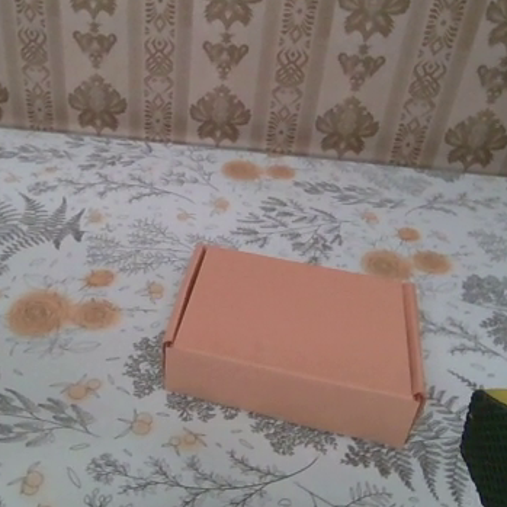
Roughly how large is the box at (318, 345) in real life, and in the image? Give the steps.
Actual span ~ 15.2 cm
Edge pixels: (173, 313), (421, 369)
Span in the image = sqrt((421 - 173)**2 + (369 - 313)**2) = 254 px
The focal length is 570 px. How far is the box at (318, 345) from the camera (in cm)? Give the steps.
Distance = focal length * actual span / span in the image = 570 * 15.2 / 254 = 34.1 cm
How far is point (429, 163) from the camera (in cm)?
64.3
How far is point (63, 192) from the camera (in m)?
0.55
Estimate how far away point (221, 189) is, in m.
0.56
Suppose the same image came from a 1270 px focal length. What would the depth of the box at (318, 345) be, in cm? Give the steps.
Distance = focal length * actual span / span in the image = 1270 * 15.2 / 254 = 76.0 cm
